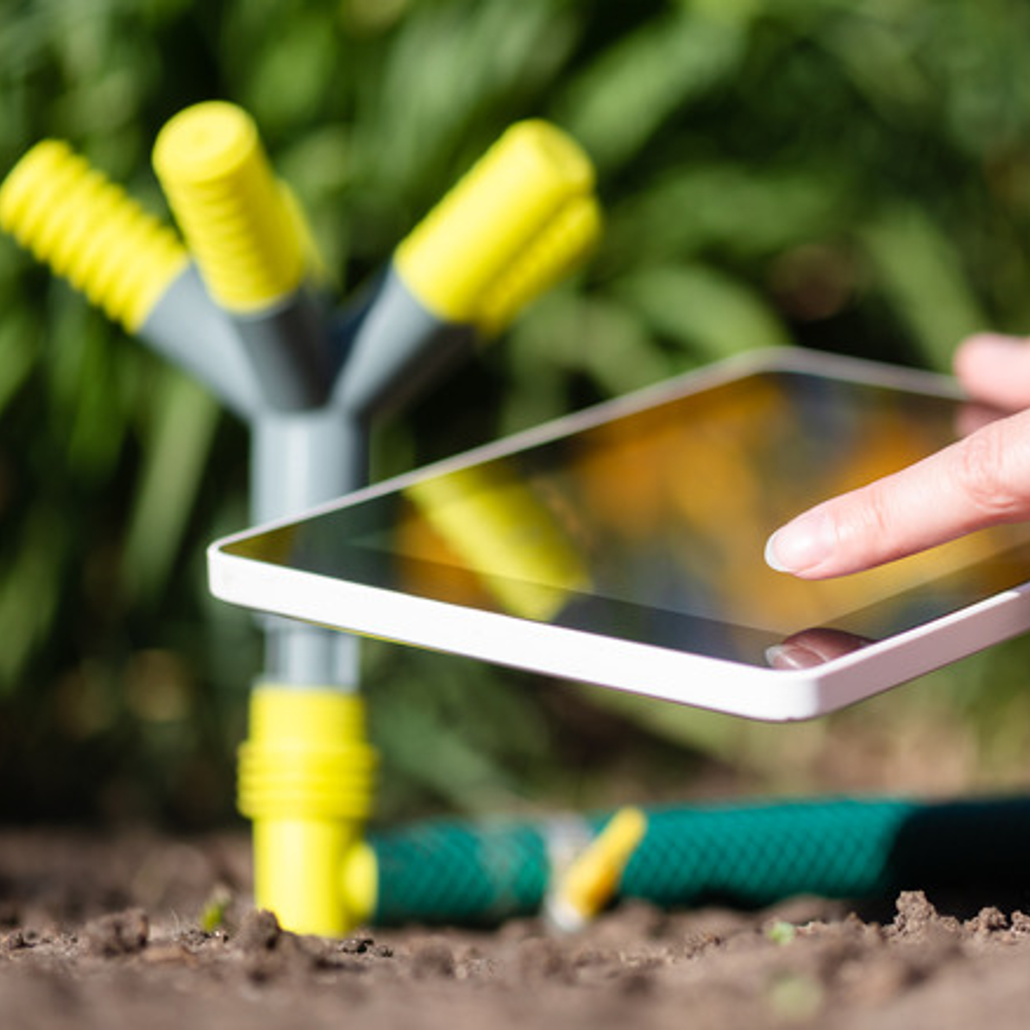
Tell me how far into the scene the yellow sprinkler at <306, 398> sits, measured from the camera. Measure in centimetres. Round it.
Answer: 60 centimetres
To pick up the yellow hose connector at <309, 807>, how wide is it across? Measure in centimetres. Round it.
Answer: 3 centimetres
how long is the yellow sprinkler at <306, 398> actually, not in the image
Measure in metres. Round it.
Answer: 0.20 metres
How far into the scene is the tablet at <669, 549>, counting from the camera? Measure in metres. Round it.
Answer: 0.59 metres
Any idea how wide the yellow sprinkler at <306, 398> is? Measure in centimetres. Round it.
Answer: 13 centimetres
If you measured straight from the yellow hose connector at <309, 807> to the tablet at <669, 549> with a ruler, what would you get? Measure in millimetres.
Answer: 105 millimetres
